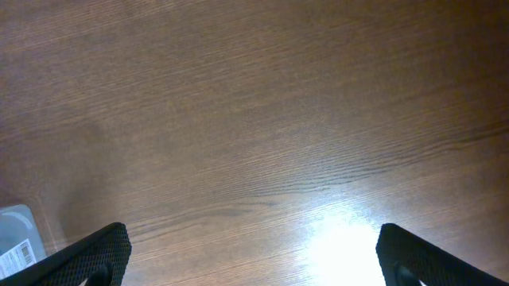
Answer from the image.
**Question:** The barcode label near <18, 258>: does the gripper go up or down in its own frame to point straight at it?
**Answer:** The gripper should go down.

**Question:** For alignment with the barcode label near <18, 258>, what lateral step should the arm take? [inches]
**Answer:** That's 10.7 inches to the left.

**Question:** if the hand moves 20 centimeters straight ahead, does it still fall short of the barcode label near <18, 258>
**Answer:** No.

